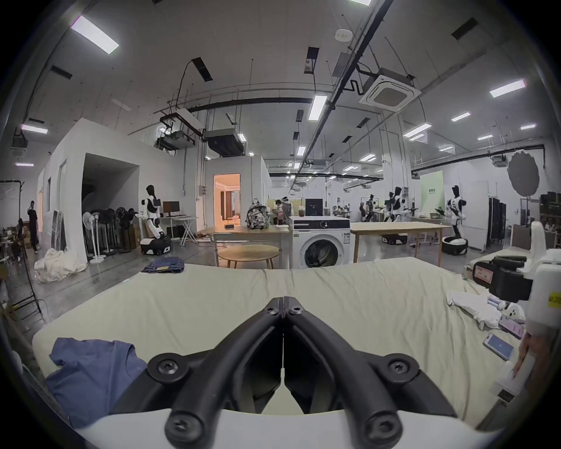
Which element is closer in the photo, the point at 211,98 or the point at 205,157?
the point at 211,98

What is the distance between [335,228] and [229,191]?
242.22 inches

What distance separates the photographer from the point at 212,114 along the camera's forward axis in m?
5.397

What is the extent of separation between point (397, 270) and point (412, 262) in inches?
9.90

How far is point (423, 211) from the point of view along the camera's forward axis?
3994 millimetres

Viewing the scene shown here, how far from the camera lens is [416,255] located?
2.308 m

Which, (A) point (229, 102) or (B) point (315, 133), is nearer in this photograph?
(A) point (229, 102)

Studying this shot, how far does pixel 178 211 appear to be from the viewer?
5333 millimetres

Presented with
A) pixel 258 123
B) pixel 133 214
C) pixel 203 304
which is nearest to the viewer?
pixel 203 304

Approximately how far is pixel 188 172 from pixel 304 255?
5888 millimetres

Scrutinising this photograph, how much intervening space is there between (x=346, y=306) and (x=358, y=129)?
9.527m

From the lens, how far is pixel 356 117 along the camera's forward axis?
6.196 metres

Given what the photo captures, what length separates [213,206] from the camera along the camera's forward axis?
6405 mm

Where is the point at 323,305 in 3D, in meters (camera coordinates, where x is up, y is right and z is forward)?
(-0.324, 0.173, 0.611)

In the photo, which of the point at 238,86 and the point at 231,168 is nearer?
the point at 238,86

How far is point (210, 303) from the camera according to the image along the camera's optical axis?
603 mm

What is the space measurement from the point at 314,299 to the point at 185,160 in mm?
6799

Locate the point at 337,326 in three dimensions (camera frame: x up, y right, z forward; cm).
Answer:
(-33.9, 19.0, 47.2)

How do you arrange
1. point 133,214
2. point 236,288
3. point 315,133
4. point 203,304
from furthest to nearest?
point 315,133, point 133,214, point 236,288, point 203,304

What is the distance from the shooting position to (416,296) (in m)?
0.544

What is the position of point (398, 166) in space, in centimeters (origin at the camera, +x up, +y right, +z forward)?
(244.6, 490.4, 550.4)

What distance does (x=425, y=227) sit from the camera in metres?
1.589

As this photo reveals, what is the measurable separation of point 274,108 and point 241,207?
14.589 ft
